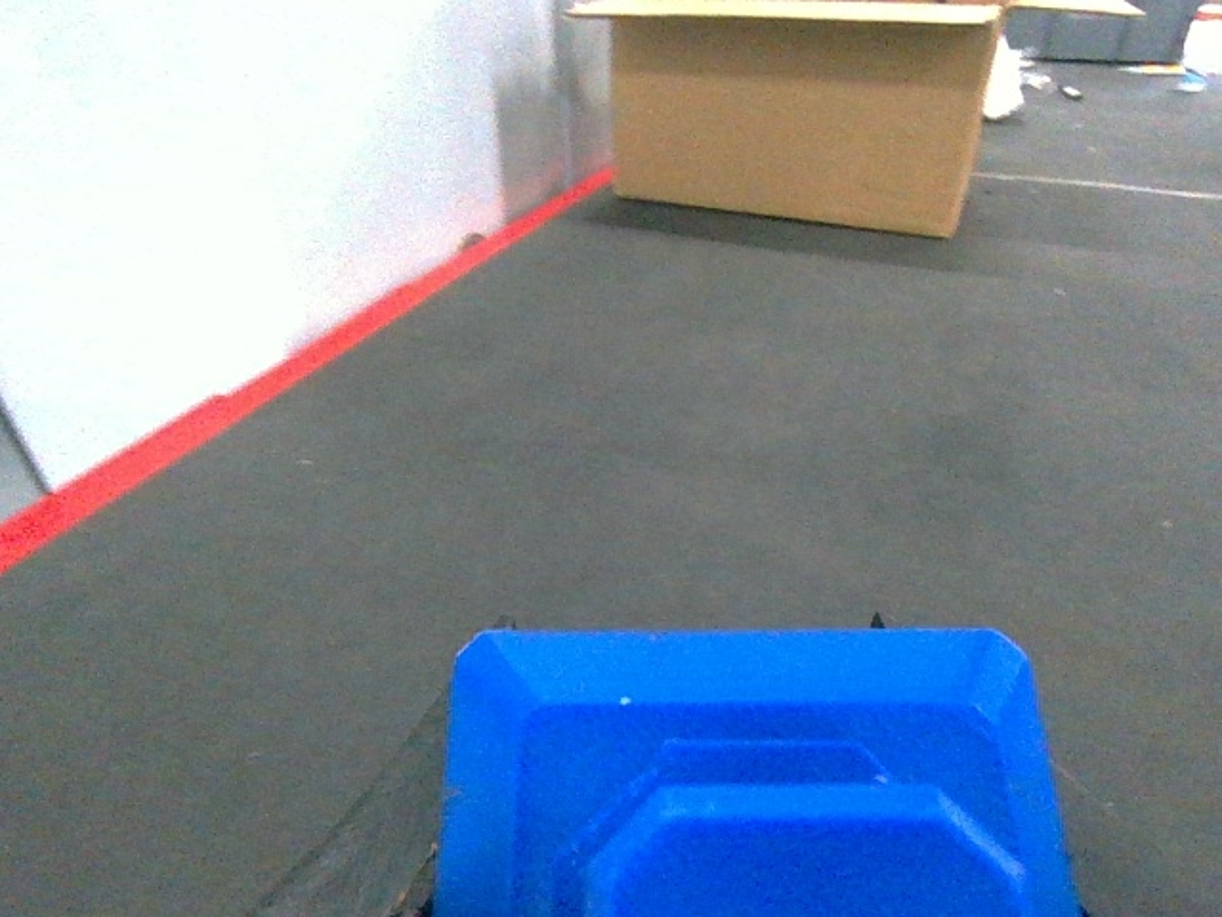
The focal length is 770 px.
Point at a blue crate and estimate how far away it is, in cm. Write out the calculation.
Pixel: (825, 772)
Edges: (447, 773), (1049, 773)
Apparent size = 1049 - 447 = 602 px
Actual size ≈ 5.0 cm
Distance from the camera = focal length × actual size / apparent size = 770 × 5.0 / 602 = 6.4 cm
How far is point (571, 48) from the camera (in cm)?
113.6
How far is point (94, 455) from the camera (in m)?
0.569
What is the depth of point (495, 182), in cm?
100.3
